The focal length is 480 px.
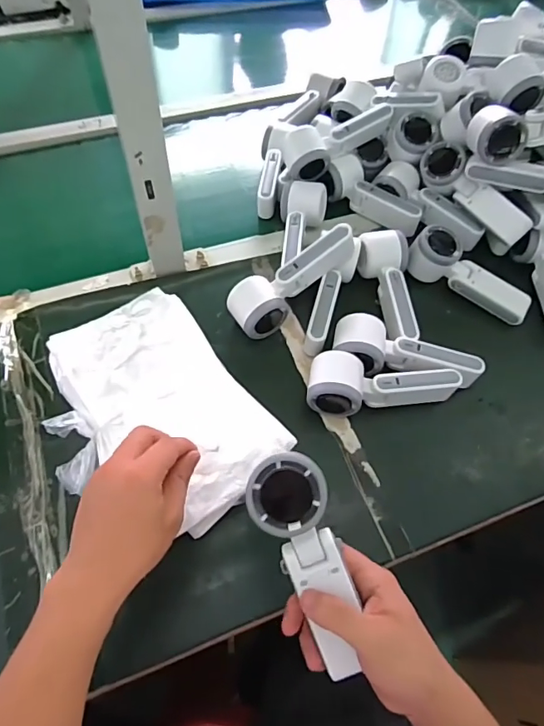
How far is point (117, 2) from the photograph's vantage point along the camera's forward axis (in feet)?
1.187

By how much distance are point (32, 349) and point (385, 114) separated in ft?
1.822

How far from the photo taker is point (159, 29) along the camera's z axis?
3.403 ft

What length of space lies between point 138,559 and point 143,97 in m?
0.383

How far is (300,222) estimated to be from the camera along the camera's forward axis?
62.7cm

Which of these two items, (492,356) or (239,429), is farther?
(492,356)

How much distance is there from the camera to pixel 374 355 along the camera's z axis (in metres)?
0.537

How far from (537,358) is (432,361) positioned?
16.7 centimetres

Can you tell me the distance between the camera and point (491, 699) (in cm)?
94.7

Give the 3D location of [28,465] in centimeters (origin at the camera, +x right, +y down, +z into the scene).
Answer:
(-24.8, 10.5, 49.2)

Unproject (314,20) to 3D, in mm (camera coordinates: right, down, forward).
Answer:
(95, -775, 1092)

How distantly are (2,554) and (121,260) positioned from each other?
389 millimetres

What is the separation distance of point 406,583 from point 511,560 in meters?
0.287

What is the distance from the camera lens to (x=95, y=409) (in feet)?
1.542

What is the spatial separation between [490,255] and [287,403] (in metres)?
0.386

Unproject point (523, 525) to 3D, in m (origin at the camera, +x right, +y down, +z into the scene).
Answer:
(0.600, 0.388, 1.153)

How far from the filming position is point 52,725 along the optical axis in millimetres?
293

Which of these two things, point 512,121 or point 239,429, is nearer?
point 239,429

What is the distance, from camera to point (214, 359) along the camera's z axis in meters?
0.519

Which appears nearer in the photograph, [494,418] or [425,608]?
[494,418]

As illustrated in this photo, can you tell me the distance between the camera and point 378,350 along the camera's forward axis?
21.07 inches

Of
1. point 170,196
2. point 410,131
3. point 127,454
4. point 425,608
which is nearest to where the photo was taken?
point 127,454

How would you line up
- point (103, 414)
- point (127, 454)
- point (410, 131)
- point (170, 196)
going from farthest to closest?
point (410, 131), point (170, 196), point (103, 414), point (127, 454)
